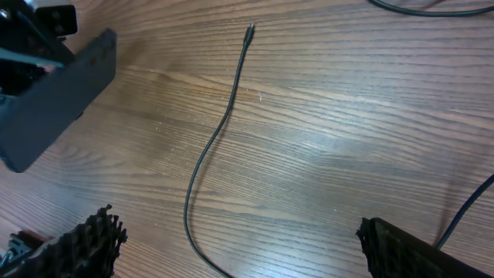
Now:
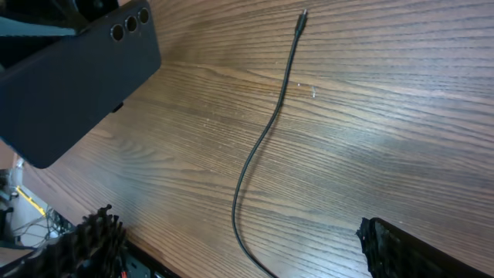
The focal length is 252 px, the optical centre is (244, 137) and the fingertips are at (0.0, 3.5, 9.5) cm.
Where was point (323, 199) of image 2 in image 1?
[270, 194]
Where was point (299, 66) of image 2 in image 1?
[247, 73]
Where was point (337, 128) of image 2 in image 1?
[281, 129]
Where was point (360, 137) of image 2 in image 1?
[300, 136]
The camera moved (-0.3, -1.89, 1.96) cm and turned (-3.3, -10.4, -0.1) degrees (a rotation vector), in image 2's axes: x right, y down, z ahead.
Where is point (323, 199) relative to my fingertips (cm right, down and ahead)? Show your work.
In image 1: (270, 194)
Lens distortion: small
With the camera's turn undone = (270, 194) rotated by (3.3, 10.4, 0.1) degrees = (317, 181)
Shift in y = 181 - 199 = -18 px
Pixels from centre = 181 - 137 = 44 px
Depth = (focal length · move down - pixels from centre · move ahead) / shift = (252 · (-1.89) - 44 · 1.96) / (-18) = (-476.28 - 86.24) / (-18) = -562.52 / (-18) = 31.3 cm
Right of the camera = (x - centre x) · depth / focal length = (323 - 244) · 31.3 / 252 = 9.8 cm
Down from the camera = (y - centre y) · depth / focal length = (199 - 137) · 31.3 / 252 = 7.7 cm
Offset = (right, down, depth) - fingertips = (9.8, 7.7, 31.3) - (0.0, 3.5, 9.5) = (9.8, 4.2, 21.8) cm
Would closing now pinch that exact spot? no
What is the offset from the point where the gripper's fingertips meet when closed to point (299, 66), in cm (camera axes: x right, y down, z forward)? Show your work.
In image 1: (247, 73)
Lens distortion: small
With the camera's turn undone = (247, 73) rotated by (3.3, 10.4, 0.1) degrees = (294, 56)
Shift in y = 56 - 66 = -10 px
Pixels from centre = 56 - 137 = -81 px
Depth = (focal length · move down - pixels from centre · move ahead) / shift = (252 · (-1.89) - (-81) · 1.96) / (-10) = (-476.28 - (-158.76)) / (-10) = -317.52 / (-10) = 31.8 cm
Right of the camera ≈ 6.9 cm
Down from the camera ≈ -9.1 cm
Offset = (right, down, depth) - fingertips = (6.9, -9.1, 31.8) - (0.0, 3.5, 9.5) = (6.9, -12.6, 22.3) cm
Would closing now pinch that exact spot? no
